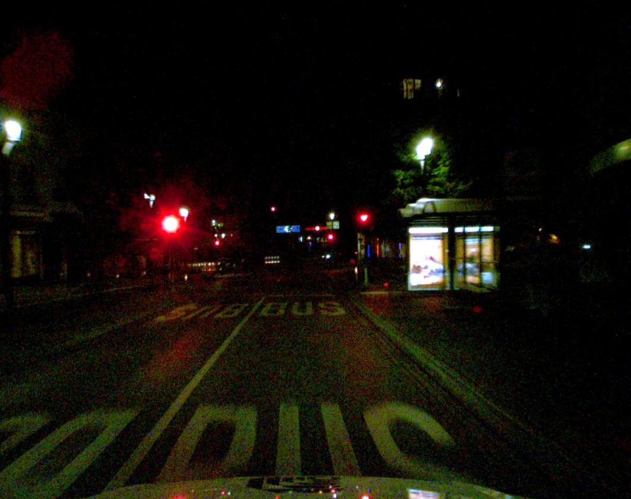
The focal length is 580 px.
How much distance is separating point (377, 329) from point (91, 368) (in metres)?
5.80

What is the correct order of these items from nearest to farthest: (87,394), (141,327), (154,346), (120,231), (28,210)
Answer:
1. (87,394)
2. (154,346)
3. (141,327)
4. (120,231)
5. (28,210)

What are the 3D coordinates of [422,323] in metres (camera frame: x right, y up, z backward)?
(2.06, -1.40, -11.18)

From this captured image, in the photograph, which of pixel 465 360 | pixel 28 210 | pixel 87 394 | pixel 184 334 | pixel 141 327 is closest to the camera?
pixel 87 394

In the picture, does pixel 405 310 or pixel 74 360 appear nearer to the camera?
pixel 74 360

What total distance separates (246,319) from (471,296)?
714 cm

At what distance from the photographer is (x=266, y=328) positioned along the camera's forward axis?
11956 mm

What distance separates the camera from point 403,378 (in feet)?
23.4

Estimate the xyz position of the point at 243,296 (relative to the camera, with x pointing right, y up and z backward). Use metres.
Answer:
(-2.76, -1.76, -21.95)

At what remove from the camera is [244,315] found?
47.8 feet

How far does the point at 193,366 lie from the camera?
796 cm

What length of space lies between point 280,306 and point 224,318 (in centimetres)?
320

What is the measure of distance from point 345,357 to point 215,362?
1.89m

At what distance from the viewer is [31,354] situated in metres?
9.16

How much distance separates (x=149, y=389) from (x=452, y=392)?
11.2 ft

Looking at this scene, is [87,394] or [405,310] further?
[405,310]

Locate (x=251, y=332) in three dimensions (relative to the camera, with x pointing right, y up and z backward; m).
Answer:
(-1.27, -1.63, -11.31)

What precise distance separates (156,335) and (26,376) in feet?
12.4

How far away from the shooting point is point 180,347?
381 inches

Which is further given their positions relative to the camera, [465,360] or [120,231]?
[120,231]

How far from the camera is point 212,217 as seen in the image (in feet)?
172

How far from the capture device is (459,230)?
60.5 ft

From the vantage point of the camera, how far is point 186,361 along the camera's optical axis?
27.3ft
